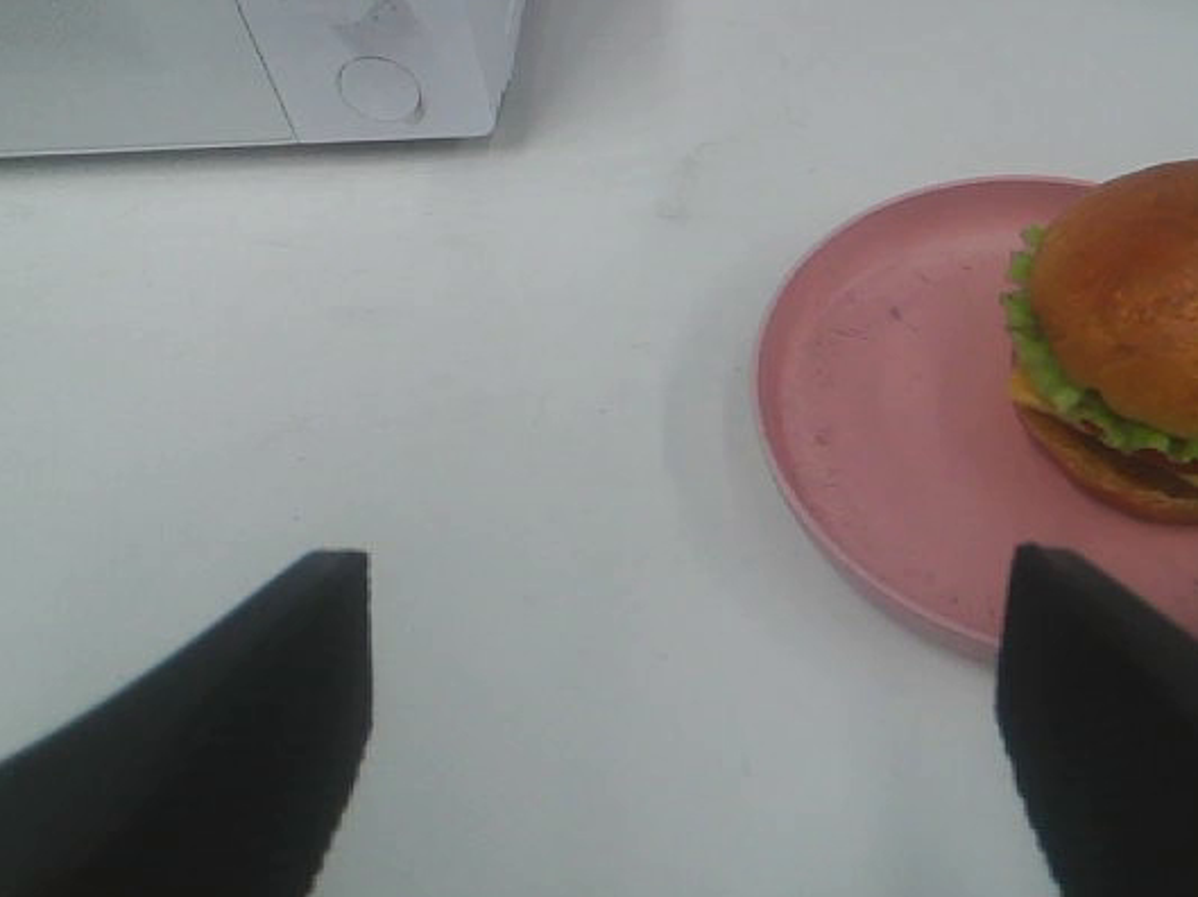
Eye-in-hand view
[request] is the round button @ <377, 84> thinner than 0.017 metres across
[reply] no
[request] How do the pink plate and the round button @ <377, 84> compare, which is closer to the camera?
[reply] Between the pink plate and the round button @ <377, 84>, the one closer to the camera is the pink plate.
